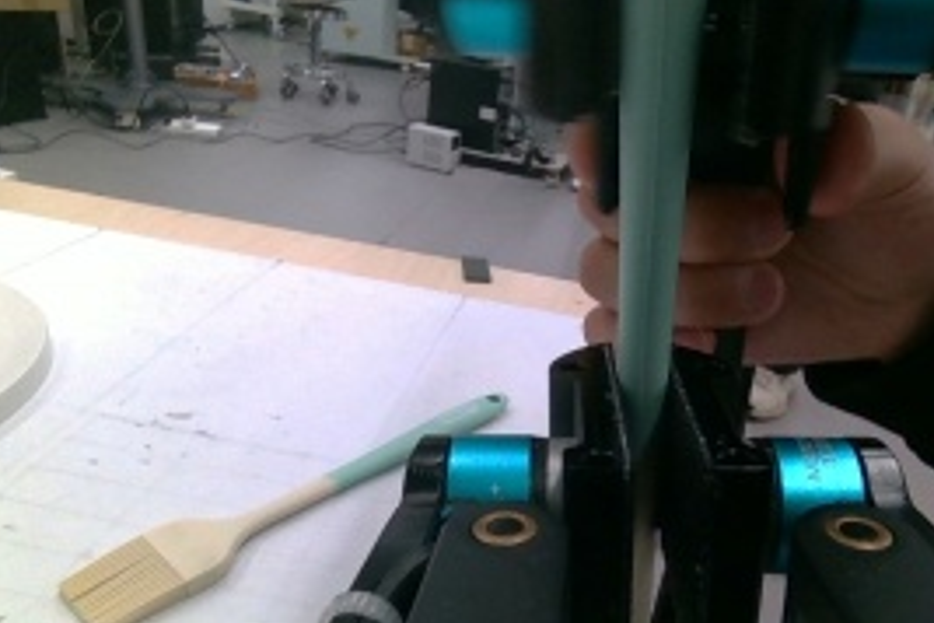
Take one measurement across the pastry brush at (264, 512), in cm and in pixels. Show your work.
Physical size ≈ 18.9 cm
Opposite edges: (76, 613), (483, 395)
Size in the image = √((483 − 76)² + (613 − 395)²) = 462 px
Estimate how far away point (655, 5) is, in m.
0.08
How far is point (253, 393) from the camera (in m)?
0.36
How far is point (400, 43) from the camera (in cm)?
451.7
